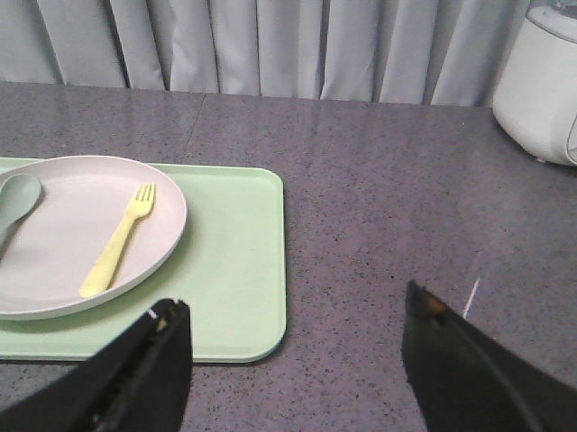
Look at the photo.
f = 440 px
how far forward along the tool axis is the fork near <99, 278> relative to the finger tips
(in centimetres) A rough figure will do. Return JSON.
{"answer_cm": 24}
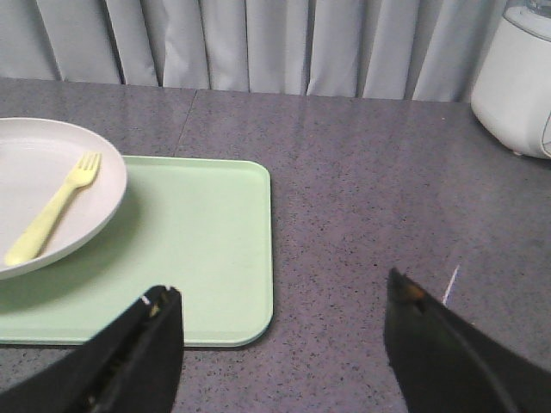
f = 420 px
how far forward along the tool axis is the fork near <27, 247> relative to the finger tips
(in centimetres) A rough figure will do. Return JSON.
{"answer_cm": 26}
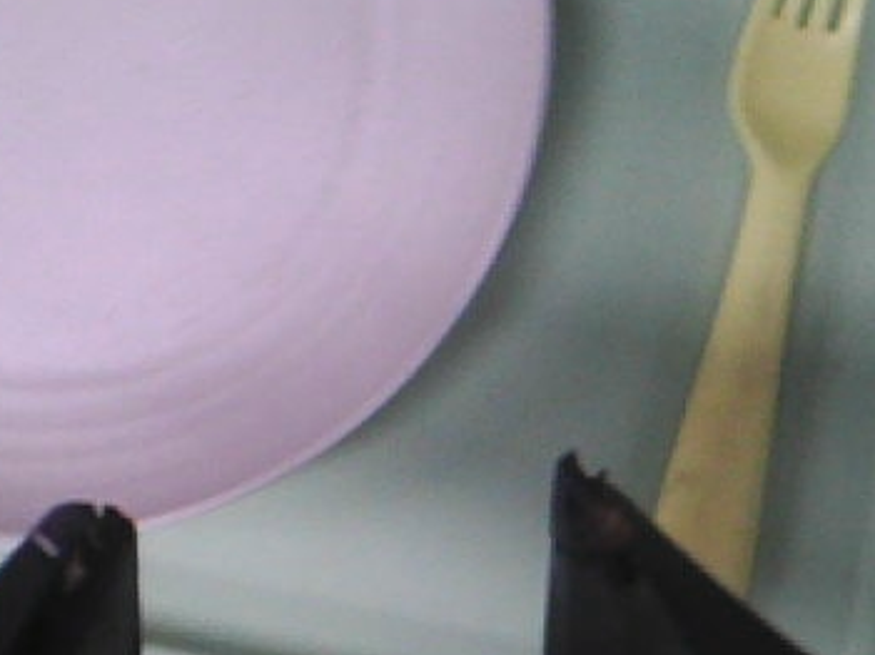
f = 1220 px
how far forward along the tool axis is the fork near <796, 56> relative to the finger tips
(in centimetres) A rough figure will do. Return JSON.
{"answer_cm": 18}
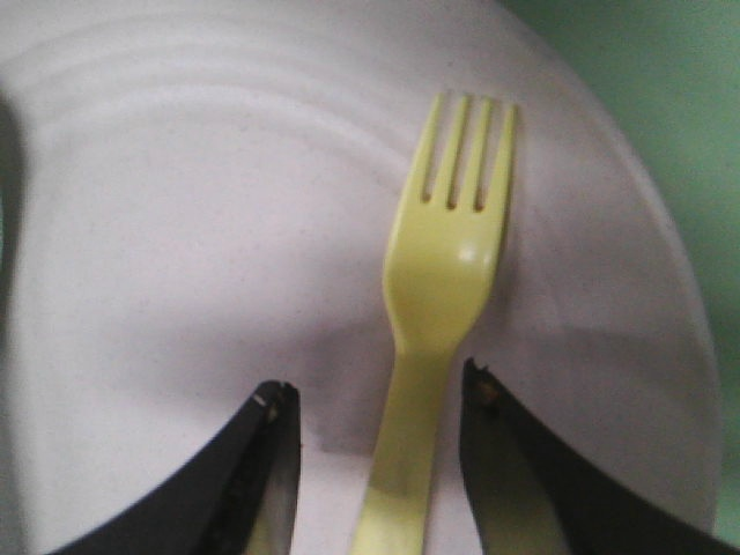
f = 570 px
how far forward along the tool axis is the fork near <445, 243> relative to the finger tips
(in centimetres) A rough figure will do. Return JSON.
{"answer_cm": 2}
